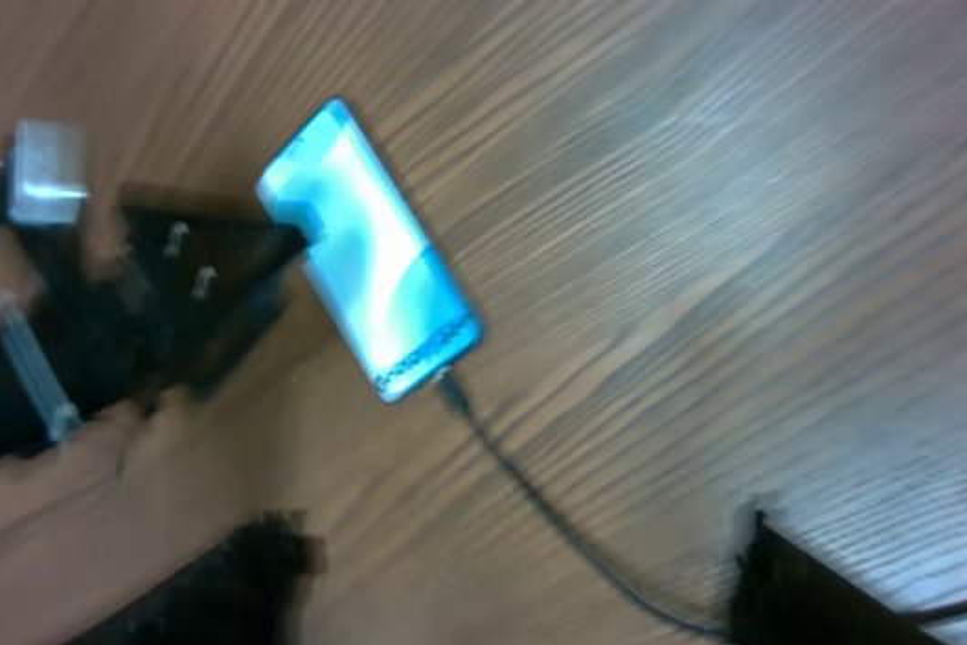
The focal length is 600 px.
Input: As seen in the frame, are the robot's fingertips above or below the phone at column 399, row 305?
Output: In the frame, the robot's fingertips are below the phone at column 399, row 305.
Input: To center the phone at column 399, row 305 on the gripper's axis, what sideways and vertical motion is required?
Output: The gripper should go 69 millimetres to the left and 54 millimetres down.
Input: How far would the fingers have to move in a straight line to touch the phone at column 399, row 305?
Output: Close to 246 millimetres.
